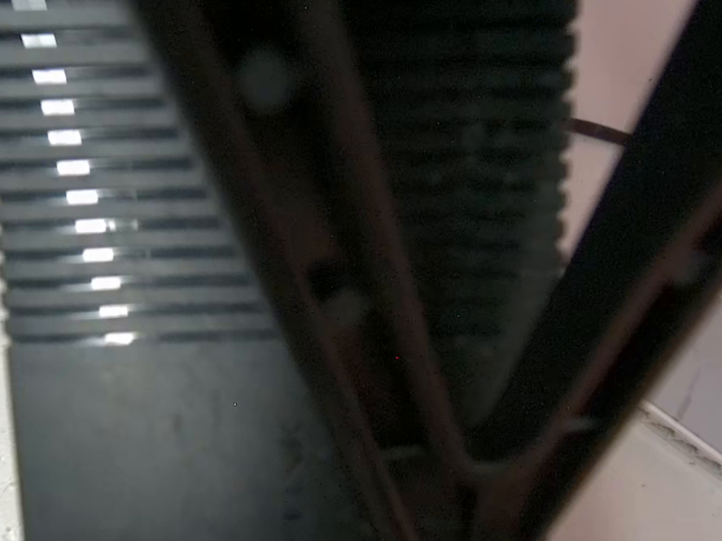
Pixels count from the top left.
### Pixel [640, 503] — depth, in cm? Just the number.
28.0

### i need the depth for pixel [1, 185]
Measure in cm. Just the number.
5.9

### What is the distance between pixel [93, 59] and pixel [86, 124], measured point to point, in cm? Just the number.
0.7

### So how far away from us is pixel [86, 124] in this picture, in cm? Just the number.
6.1

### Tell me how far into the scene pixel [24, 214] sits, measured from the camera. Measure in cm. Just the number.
5.9

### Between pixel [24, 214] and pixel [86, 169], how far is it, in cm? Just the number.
0.9

